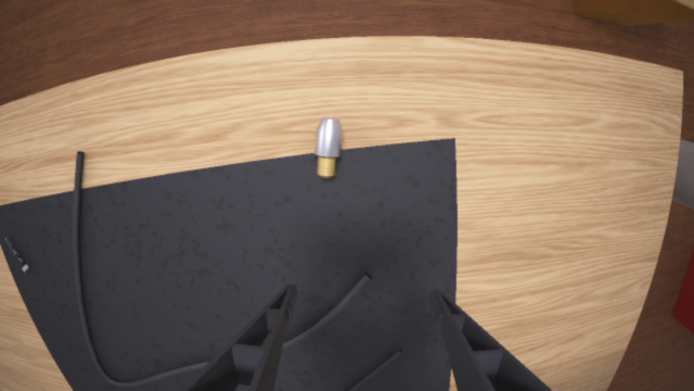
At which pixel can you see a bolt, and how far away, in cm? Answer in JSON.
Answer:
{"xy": [17, 254], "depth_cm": 23.4}

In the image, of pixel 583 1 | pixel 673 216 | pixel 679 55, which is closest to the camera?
pixel 583 1

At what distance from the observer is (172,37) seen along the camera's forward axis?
1.030 m

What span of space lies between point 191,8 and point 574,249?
1243 mm

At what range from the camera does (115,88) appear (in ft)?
0.671

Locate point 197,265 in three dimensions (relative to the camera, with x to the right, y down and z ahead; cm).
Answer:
(-11.1, 5.2, 24.5)

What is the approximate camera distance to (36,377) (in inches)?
11.41

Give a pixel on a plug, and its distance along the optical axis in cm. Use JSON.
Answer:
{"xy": [328, 146], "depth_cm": 20.6}

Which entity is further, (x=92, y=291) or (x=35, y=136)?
(x=92, y=291)

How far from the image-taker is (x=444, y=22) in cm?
105.2

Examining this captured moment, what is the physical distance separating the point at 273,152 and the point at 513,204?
173 mm

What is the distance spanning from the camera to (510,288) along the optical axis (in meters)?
0.261

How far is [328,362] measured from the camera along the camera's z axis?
274 mm

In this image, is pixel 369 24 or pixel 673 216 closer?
pixel 369 24

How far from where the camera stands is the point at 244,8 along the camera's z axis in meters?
1.017

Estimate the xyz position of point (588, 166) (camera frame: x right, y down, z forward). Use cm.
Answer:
(19.0, -2.3, 23.3)

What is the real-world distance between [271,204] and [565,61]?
0.768 ft

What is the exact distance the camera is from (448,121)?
0.221 meters

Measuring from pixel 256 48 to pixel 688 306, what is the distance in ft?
8.487
